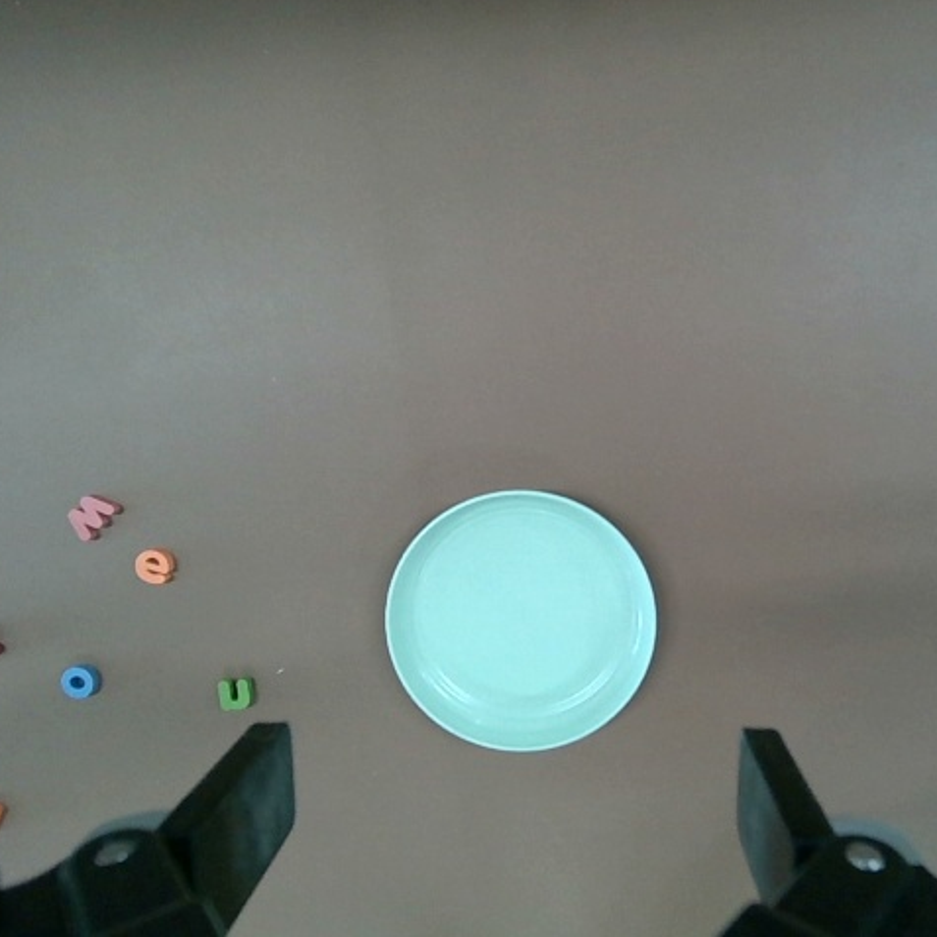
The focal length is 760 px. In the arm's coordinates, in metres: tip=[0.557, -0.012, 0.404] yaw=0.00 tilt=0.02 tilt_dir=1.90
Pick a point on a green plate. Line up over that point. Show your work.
Green plate: at (519, 619)
Going straight down, the gripper lands at: (555, 499)
Gap right in the image: about -0.029 m
Gap up in the image: about -0.095 m
Image right, in the arm's axes = (cos(yaw), sin(yaw)) = (cos(0.00), sin(0.00)) = (1.000, 0.000)
Image up, in the arm's axes = (-sin(yaw), cos(yaw)) = (0.000, 1.000)
Move = gap right * image right + gap up * image up = -0.029 * (1.000, 0.000) + (-0.095) * (0.000, 1.000) = (-0.029, -0.095) m
Goal = tip + move = (0.557, -0.012) + (-0.029, -0.095) = (0.528, -0.107) m
Distance to move = sqrt((-0.029)^2 + (-0.095)^2) = 0.099 m
Already lined up (within 0.02 m)? 0.099 >= 0.02, so no
